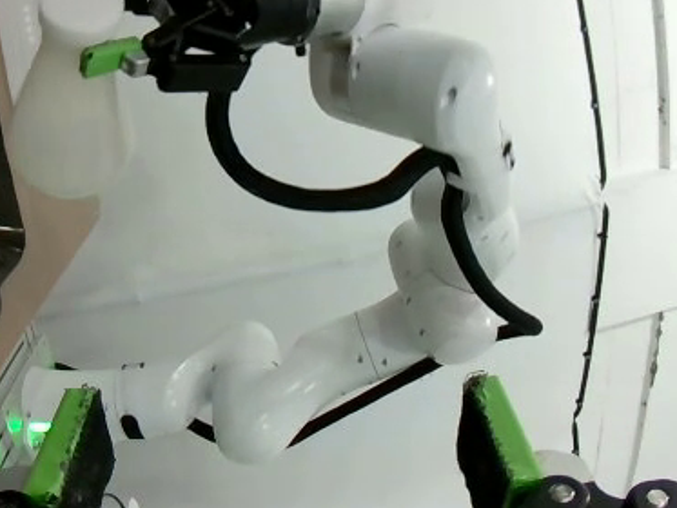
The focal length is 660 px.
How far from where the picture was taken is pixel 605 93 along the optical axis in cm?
157.3

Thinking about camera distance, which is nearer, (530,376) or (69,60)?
(69,60)

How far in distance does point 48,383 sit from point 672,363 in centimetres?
183.5

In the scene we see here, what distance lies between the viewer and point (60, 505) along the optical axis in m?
0.099

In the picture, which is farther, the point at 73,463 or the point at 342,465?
the point at 342,465

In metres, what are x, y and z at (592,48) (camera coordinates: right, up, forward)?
(0.644, 0.496, 1.505)

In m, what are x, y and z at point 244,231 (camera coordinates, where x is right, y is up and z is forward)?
(-0.246, 0.058, 1.712)

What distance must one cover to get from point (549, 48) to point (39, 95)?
1.387 meters

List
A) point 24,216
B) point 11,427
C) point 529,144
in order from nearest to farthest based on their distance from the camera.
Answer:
point 24,216
point 11,427
point 529,144

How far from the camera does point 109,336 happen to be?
1.795 metres

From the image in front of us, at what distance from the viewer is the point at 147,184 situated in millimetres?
1645

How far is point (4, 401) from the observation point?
862mm

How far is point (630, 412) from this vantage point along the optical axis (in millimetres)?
2001

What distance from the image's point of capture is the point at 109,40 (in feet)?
1.179

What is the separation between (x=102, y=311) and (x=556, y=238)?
1.262m

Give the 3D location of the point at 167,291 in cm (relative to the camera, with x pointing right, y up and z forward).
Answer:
(-46.6, -10.6, 176.5)

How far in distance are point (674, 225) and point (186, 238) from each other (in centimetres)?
136.1

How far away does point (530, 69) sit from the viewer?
1.525 metres

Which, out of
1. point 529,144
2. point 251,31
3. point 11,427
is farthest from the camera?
point 529,144

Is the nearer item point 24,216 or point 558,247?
point 24,216

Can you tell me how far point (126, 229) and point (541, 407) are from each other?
4.341 ft

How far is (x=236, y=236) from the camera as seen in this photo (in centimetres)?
171.7

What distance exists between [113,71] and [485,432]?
1.091 feet
